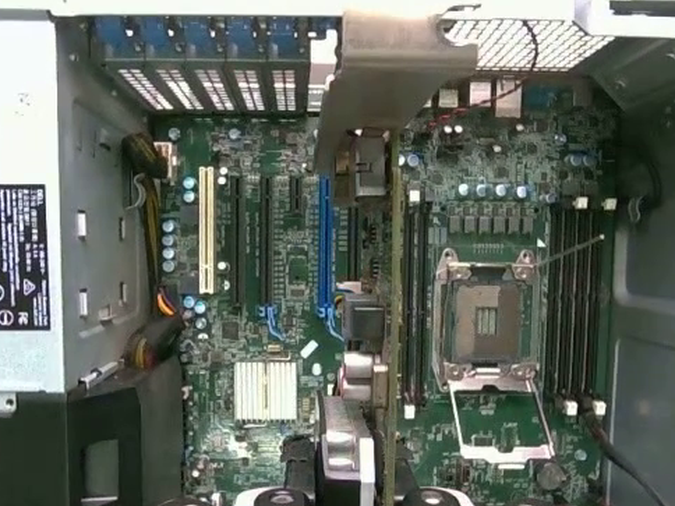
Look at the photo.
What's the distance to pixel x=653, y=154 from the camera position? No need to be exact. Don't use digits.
thirty-six centimetres
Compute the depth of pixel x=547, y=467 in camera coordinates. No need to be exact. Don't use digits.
thirty-nine centimetres
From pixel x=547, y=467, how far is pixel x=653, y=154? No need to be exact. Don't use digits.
twenty-two centimetres
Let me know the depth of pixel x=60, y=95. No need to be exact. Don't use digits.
twenty-four centimetres
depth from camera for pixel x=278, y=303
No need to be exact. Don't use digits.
thirty-eight centimetres
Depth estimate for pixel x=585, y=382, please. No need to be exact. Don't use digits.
thirty-nine centimetres
